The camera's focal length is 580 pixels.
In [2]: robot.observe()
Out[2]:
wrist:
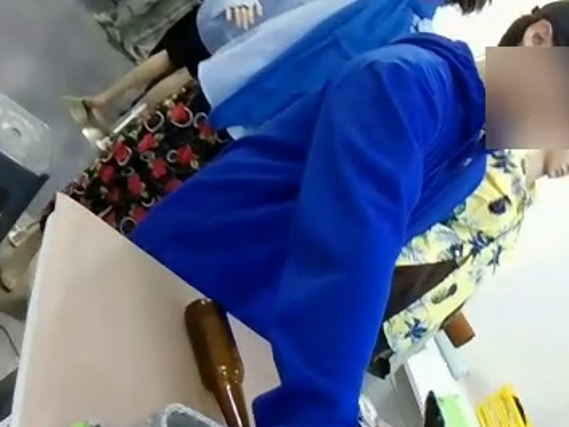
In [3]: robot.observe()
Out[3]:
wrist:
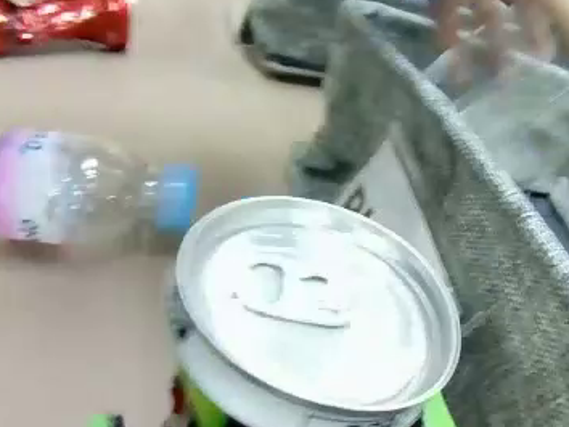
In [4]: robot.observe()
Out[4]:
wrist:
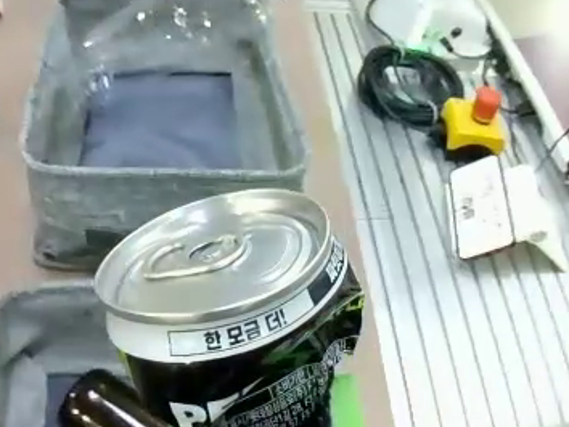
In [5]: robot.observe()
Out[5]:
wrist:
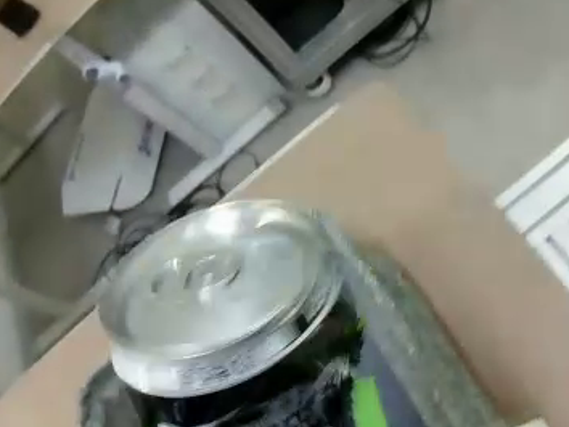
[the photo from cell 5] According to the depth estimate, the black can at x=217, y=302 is 117 mm from the camera.
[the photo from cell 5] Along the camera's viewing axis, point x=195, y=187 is 1706 mm out.
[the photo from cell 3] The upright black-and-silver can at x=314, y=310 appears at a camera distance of 114 mm.
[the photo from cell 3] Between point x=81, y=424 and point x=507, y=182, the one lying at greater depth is point x=81, y=424.
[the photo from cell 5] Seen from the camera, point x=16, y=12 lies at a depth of 1175 mm.
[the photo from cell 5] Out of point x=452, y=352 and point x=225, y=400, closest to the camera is point x=225, y=400.
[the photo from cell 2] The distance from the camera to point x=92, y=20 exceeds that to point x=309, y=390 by 2315 mm.
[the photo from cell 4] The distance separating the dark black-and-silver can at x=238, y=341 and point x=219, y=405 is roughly 16 mm.
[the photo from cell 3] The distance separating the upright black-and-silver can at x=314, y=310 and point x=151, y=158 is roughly 249 mm.
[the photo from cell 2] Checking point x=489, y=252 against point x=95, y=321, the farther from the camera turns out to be point x=489, y=252.
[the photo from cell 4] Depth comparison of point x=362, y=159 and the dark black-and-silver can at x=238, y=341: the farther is point x=362, y=159.
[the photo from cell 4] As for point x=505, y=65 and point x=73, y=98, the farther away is point x=505, y=65.
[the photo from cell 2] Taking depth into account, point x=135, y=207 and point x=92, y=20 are 1790 mm apart.
